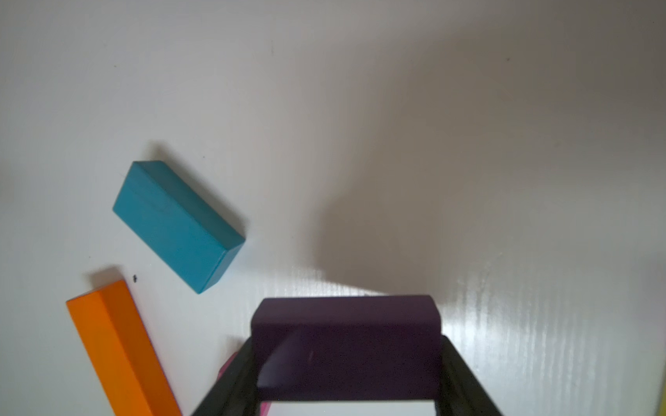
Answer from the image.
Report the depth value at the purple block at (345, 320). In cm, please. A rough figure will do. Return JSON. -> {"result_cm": 8}
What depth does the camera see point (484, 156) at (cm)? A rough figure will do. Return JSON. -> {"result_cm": 10}
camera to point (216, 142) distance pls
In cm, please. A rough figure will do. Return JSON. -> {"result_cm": 13}
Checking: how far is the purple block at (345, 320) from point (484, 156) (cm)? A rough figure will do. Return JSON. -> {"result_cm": 8}
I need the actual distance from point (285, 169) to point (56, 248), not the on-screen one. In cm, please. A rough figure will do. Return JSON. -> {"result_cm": 15}
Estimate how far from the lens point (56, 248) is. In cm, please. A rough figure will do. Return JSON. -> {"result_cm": 16}
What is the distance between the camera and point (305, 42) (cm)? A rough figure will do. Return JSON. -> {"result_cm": 11}
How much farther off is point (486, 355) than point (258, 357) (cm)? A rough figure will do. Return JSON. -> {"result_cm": 3}
